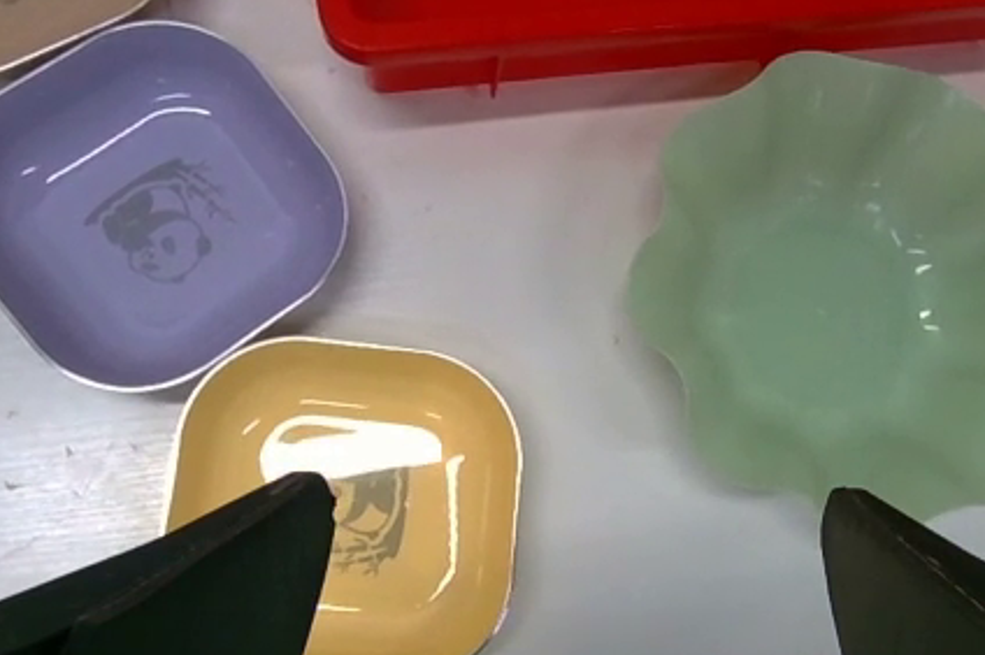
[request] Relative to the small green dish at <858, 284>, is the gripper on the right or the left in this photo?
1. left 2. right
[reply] 1. left
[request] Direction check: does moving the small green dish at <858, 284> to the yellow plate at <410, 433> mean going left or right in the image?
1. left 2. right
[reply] 1. left
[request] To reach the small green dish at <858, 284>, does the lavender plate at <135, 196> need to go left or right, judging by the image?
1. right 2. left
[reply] 1. right
